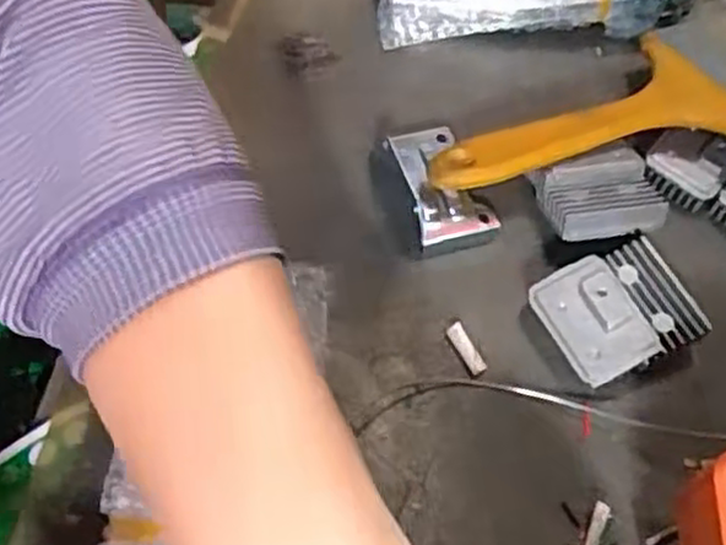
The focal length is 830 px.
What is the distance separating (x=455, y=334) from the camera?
325mm

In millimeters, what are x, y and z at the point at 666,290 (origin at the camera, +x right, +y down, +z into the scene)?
(119, 7, 330)

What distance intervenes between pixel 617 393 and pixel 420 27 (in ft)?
0.655

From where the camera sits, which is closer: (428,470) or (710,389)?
(428,470)

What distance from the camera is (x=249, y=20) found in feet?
1.321

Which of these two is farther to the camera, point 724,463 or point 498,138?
point 498,138

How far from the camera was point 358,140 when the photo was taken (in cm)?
37.9

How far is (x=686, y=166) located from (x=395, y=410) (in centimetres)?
17.6

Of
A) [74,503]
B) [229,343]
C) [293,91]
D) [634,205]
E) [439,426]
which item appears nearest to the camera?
[229,343]

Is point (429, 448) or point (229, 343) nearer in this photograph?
point (229, 343)

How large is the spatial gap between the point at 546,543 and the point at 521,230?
13.4 centimetres

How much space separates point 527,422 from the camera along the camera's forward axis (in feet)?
1.026

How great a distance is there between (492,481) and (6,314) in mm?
174

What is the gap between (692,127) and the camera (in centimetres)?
37.0

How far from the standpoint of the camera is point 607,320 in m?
0.318

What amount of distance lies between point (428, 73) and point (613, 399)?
17.7 centimetres

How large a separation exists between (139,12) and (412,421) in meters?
0.169

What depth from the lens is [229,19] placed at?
0.397 meters

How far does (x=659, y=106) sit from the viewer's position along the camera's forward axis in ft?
1.198

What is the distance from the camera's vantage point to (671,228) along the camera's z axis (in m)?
0.375

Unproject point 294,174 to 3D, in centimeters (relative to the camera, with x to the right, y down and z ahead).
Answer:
(-3.0, -4.3, 36.7)

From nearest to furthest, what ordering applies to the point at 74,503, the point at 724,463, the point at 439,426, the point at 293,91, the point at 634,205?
1. the point at 724,463
2. the point at 74,503
3. the point at 439,426
4. the point at 634,205
5. the point at 293,91

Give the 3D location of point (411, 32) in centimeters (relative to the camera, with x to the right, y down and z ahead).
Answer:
(2.4, -11.7, 40.9)
